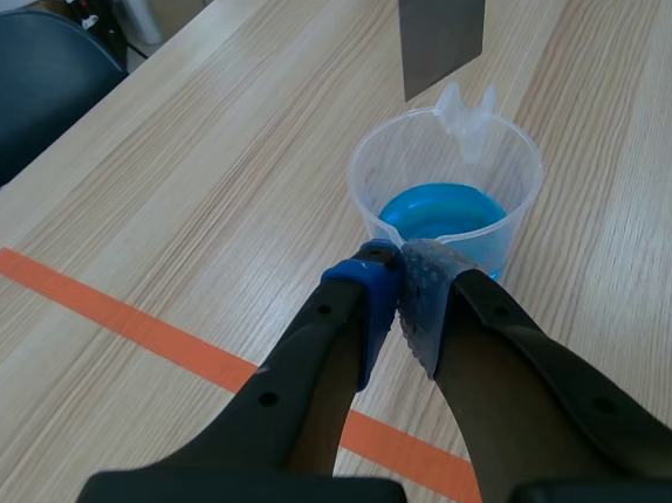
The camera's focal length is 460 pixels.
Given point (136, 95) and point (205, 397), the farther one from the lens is point (136, 95).
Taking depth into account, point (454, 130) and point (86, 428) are 10.8 in apart.
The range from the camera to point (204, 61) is 19.6 in.
